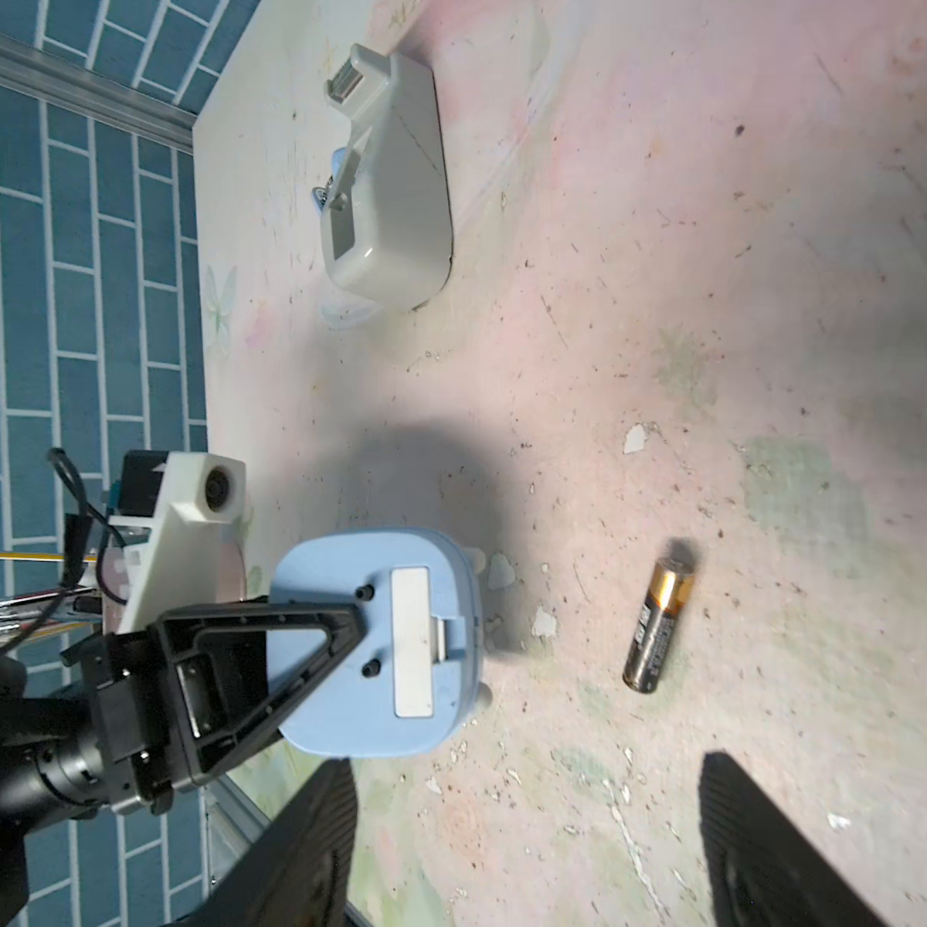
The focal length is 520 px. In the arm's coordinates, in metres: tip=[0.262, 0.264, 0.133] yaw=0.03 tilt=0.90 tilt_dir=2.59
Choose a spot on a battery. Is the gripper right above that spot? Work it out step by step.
Battery: at (671, 581)
Where the gripper would land: (771, 636)
Offset right in the picture ≈ -0.030 m
Offset up in the picture ≈ 0.016 m
Picture right, in the arm's axes = (cos(yaw), sin(yaw)) = (cos(0.03), sin(0.03)) = (1.000, 0.030)
Picture up, in the arm's axes = (-sin(yaw), cos(yaw)) = (-0.030, 1.000)
Move = offset right · picture right + offset up · picture up = -0.030 · (1.000, 0.030) + 0.016 · (-0.030, 1.000) = (-0.030, 0.015) m
Target = tip + move = (0.262, 0.264) + (-0.030, 0.015) = (0.232, 0.279) m
Length of the move = √((-0.030)² + 0.015²) = 0.034 m
Lined up (within 0.02 m)? 0.034 ≥ 0.02, so no
